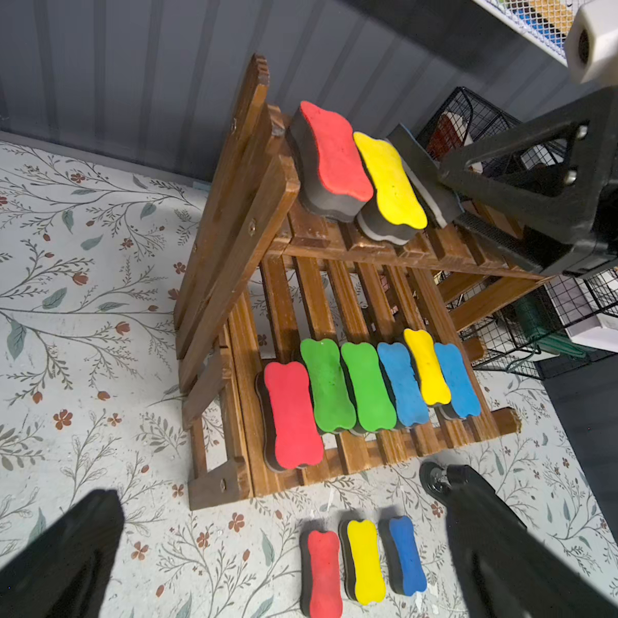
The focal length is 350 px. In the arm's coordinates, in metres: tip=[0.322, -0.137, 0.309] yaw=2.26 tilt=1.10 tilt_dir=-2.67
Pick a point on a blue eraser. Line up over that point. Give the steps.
Blue eraser: pixel (394, 353)
Spot straight below the gripper: (157, 541)
Error right in the picture ≈ 0.163 m
Error up in the picture ≈ 0.132 m
Picture right, in the arm's axes = (cos(yaw), sin(yaw)) = (cos(2.26), sin(2.26)) = (-0.636, 0.772)
Picture up, in the arm's axes = (-sin(yaw), cos(yaw)) = (-0.772, -0.636)
Move = error right × picture right + error up × picture up = 0.163 × (-0.636, 0.772) + 0.132 × (-0.772, -0.636) = (-0.206, 0.042) m
Goal = tip + move = (0.322, -0.137) + (-0.206, 0.042) = (0.116, -0.095) m
Distance to move = √((-0.206)² + 0.042²) = 0.210 m
Already lined up (within 0.02 m)? 0.210 ≥ 0.02, so no
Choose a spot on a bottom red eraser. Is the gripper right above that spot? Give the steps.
Bottom red eraser: pixel (322, 569)
Spot straight below the gripper: (157, 541)
Error right in the picture ≈ 0.161 m
Error up in the picture ≈ -0.022 m
Picture right, in the arm's axes = (cos(yaw), sin(yaw)) = (cos(2.26), sin(2.26)) = (-0.636, 0.772)
Picture up, in the arm's axes = (-sin(yaw), cos(yaw)) = (-0.772, -0.636)
Move = error right × picture right + error up × picture up = 0.161 × (-0.636, 0.772) + (-0.022) × (-0.772, -0.636) = (-0.085, 0.138) m
Goal = tip + move = (0.322, -0.137) + (-0.085, 0.138) = (0.237, 0.001) m
Distance to move = √((-0.085)² + 0.138²) = 0.162 m
Lined up (within 0.02 m)? 0.162 ≥ 0.02, so no
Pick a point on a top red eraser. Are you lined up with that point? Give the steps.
Top red eraser: pixel (339, 161)
Spot straight below the gripper: (157, 541)
Error right in the picture ≈ 0.033 m
Error up in the picture ≈ 0.154 m
Picture right, in the arm's axes = (cos(yaw), sin(yaw)) = (cos(2.26), sin(2.26)) = (-0.636, 0.772)
Picture up, in the arm's axes = (-sin(yaw), cos(yaw)) = (-0.772, -0.636)
Move = error right × picture right + error up × picture up = 0.033 × (-0.636, 0.772) + 0.154 × (-0.772, -0.636) = (-0.140, -0.072) m
Goal = tip + move = (0.322, -0.137) + (-0.140, -0.072) = (0.182, -0.209) m
Distance to move = √((-0.140)² + (-0.072)²) = 0.157 m
Lined up (within 0.02 m)? 0.157 ≥ 0.02, so no
